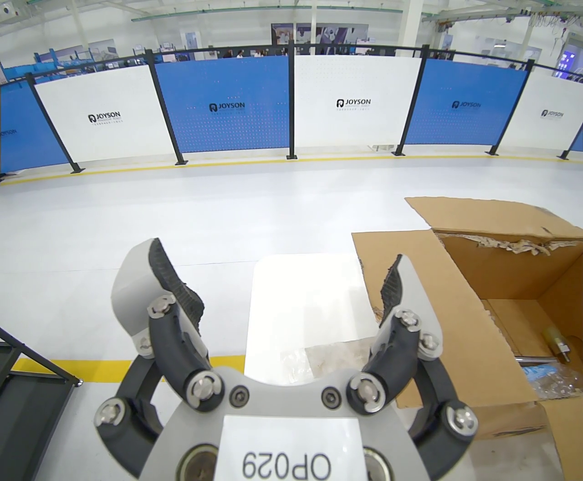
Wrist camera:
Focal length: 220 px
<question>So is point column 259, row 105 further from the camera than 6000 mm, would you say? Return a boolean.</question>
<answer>false</answer>
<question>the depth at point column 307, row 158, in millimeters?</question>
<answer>2767 mm</answer>
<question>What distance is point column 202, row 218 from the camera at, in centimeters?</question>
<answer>177.8 cm</answer>
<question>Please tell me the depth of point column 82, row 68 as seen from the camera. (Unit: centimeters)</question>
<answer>208.4 cm</answer>
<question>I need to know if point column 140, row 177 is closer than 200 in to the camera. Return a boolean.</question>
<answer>true</answer>
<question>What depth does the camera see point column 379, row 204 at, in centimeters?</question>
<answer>191.8 cm</answer>
